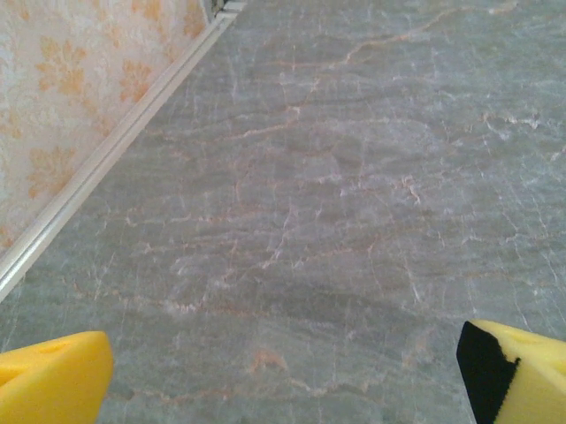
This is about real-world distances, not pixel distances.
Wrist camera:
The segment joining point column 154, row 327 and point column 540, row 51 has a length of 15 inches.
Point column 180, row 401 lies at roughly 7 inches from the camera.
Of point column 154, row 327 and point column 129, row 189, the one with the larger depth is point column 129, row 189.
